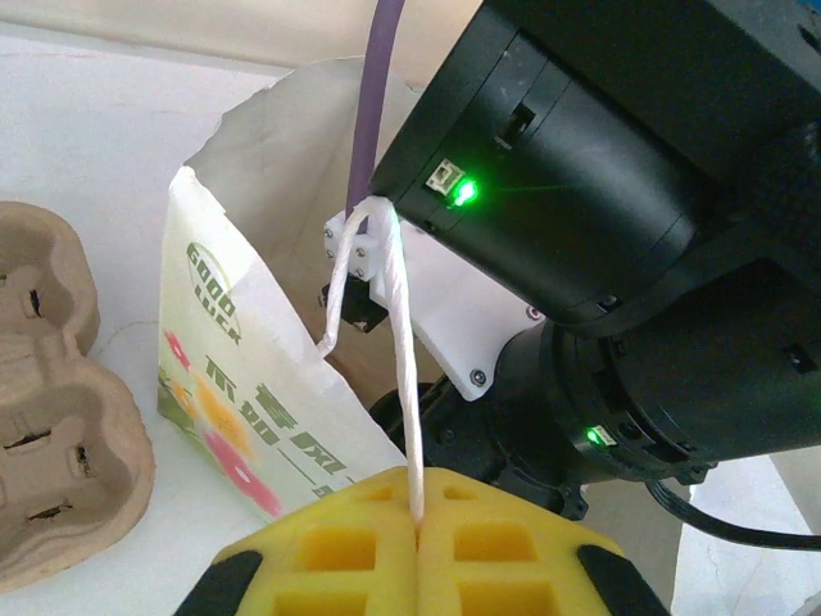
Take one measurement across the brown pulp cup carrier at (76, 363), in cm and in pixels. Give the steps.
Actual span ≈ 18.5 cm
Endpoints: (76, 238), (76, 562)
Apparent span = 562 - 238 = 324 px
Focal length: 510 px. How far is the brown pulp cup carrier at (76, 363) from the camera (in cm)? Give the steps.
Depth = focal length * actual span / apparent span = 510 * 18.5 / 324 = 29.1 cm
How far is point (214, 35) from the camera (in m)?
0.545
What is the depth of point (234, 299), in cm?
16.4
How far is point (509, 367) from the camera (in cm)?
16.6
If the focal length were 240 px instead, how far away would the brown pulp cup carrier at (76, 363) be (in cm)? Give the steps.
Depth = focal length * actual span / apparent span = 240 * 18.5 / 324 = 13.7 cm
